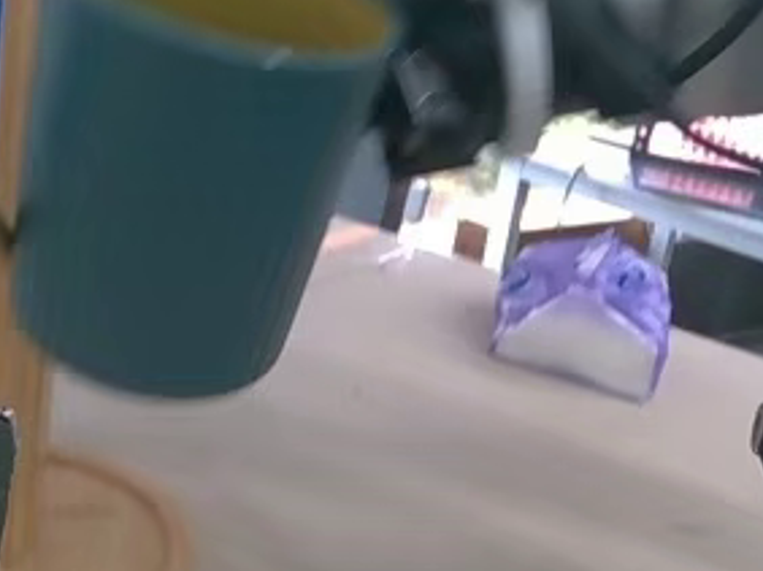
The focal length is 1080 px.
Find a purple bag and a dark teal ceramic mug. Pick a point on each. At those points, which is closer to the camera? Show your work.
Purple bag: at (583, 304), depth ≈ 58.4 cm
Dark teal ceramic mug: at (204, 69), depth ≈ 20.6 cm
Compare the depths: 20.6 < 58.4
Answer: dark teal ceramic mug
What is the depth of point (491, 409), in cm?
54.0
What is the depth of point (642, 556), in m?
0.421
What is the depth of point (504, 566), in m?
0.395
